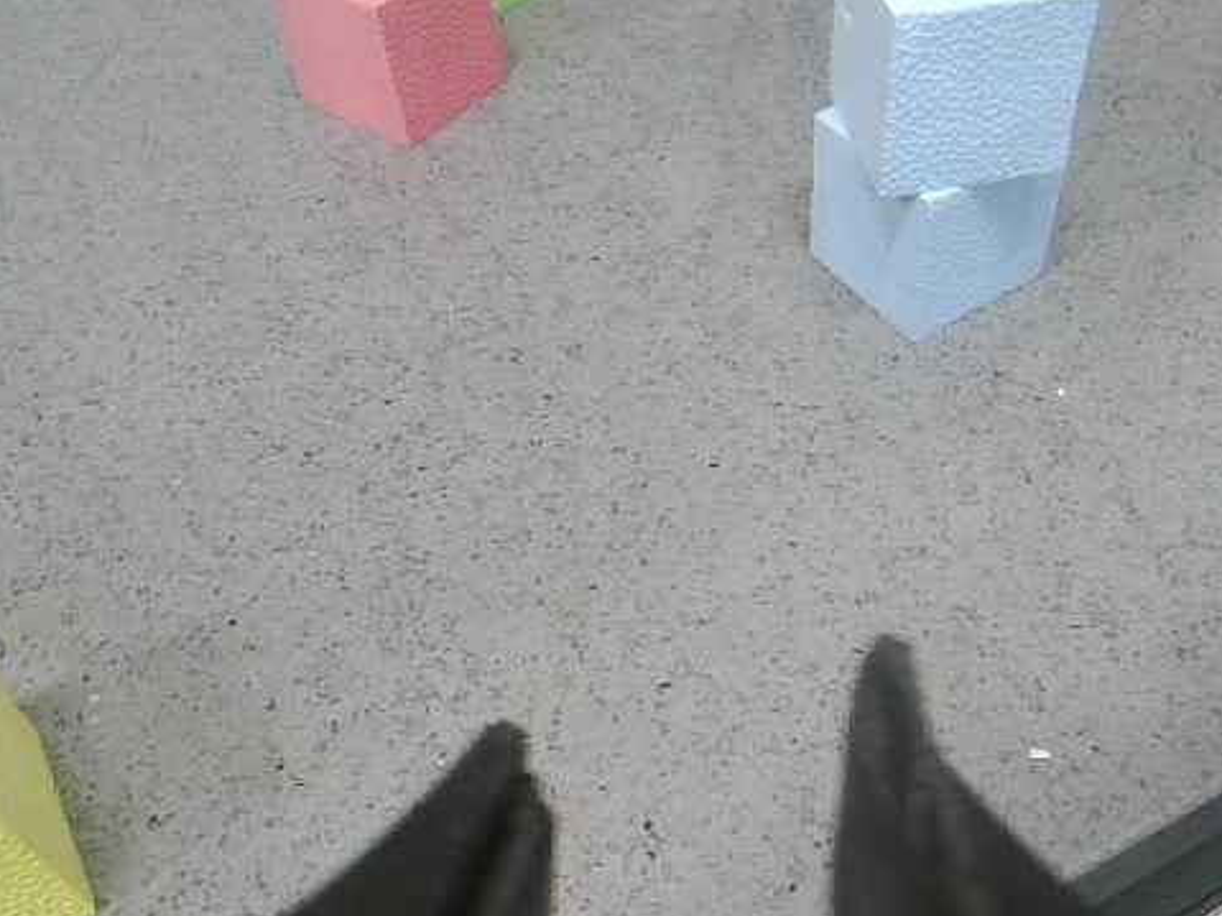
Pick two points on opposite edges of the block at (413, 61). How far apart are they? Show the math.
Physical span ≈ 8.3 cm
Edge pixels: (294, 61), (503, 61)
Span in pixels = 503 - 294 = 209 px
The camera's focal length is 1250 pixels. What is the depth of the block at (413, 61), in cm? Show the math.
Distance = focal length * physical span / span in pixels = 1250 * 8.3 / 209 = 49.6 cm
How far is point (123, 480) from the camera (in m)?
0.402
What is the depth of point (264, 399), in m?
0.423
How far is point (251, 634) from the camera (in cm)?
36.4
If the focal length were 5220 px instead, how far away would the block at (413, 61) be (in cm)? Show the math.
Distance = focal length * physical span / span in pixels = 5220 * 8.3 / 209 = 207.3 cm
